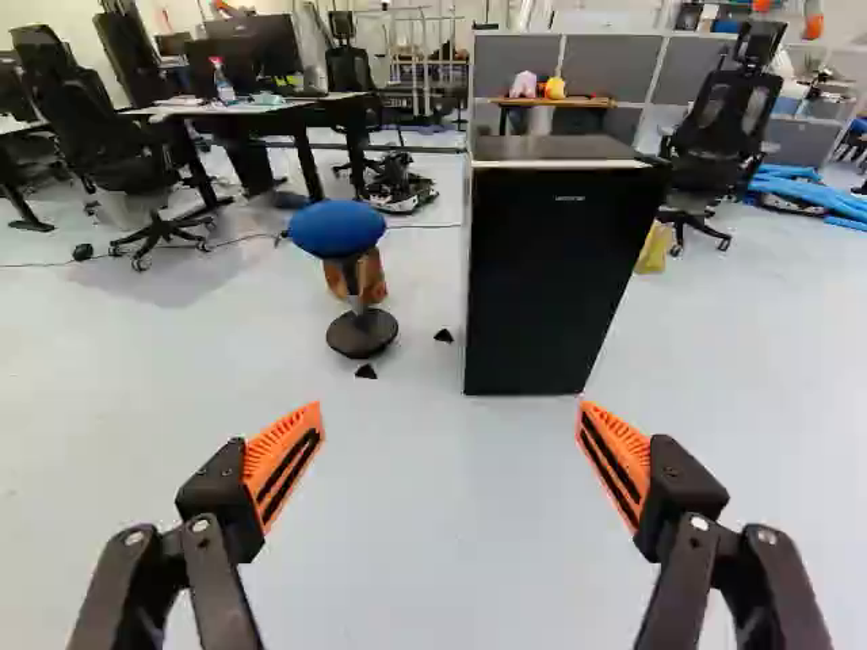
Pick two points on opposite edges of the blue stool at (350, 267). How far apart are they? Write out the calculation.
Physical size ~ 59.2 cm
Edges: (326, 200), (381, 350)
Size in the image = sqrt((381 - 326)**2 + (350 - 200)**2) = 160 px
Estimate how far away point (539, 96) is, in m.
2.877
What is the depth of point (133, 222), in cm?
225.7
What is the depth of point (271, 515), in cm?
13.3
